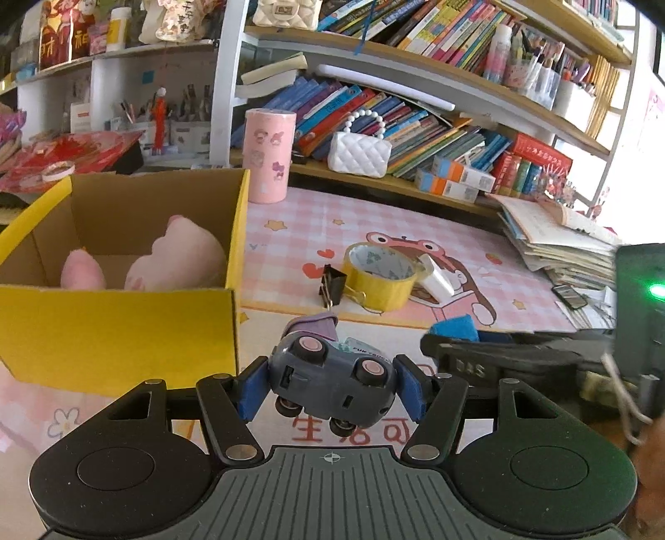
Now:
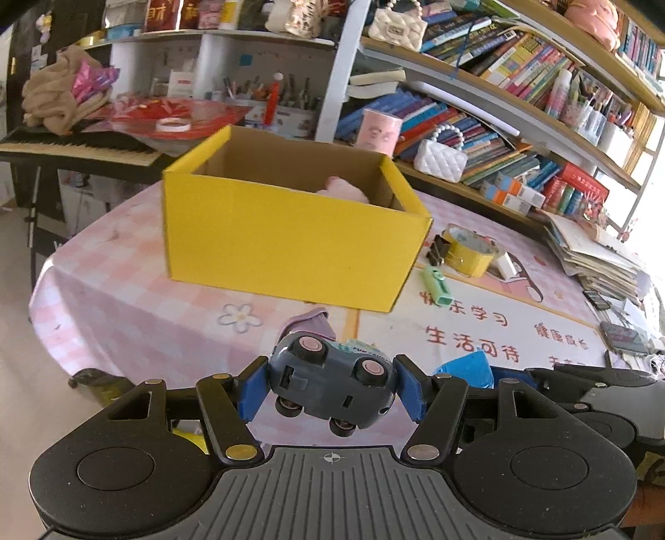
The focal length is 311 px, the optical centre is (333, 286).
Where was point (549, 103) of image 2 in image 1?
[487, 66]
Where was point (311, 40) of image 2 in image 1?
[195, 43]
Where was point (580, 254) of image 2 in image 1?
[543, 245]
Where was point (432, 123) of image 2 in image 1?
[346, 111]
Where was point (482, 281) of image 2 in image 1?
[402, 313]
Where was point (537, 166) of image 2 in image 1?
[482, 143]
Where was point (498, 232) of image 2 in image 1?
[438, 230]
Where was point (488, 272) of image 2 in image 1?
[415, 296]
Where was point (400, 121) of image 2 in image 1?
[293, 117]
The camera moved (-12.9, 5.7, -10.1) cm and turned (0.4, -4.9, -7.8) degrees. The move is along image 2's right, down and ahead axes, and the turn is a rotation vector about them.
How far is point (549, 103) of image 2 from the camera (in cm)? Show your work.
Match in image 1: (487, 66)
Lens distortion: too large to triangulate
Depth ~ 56.5 cm
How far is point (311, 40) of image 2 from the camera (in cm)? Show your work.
Match in image 1: (195, 43)
Lens distortion: too large to triangulate
Depth ~ 59.7 cm
